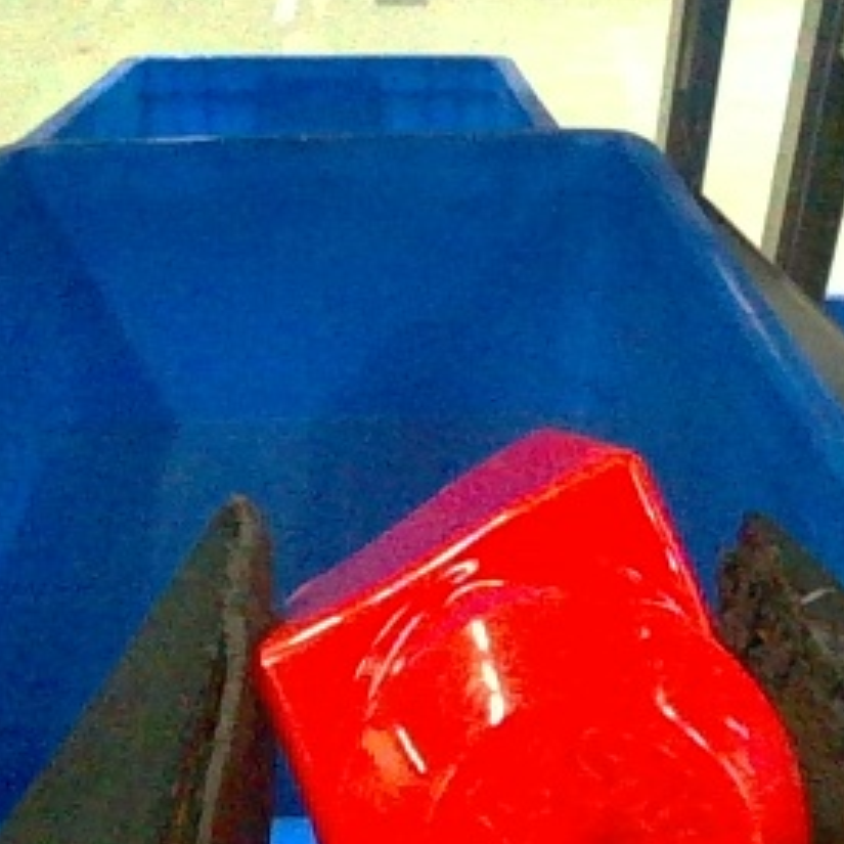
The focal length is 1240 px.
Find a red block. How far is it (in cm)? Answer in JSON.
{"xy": [547, 781], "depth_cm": 7.3}
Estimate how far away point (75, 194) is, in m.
0.622
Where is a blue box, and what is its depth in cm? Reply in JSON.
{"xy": [154, 96], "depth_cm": 103.8}
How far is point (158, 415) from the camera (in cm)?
66.9
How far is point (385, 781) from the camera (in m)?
0.075
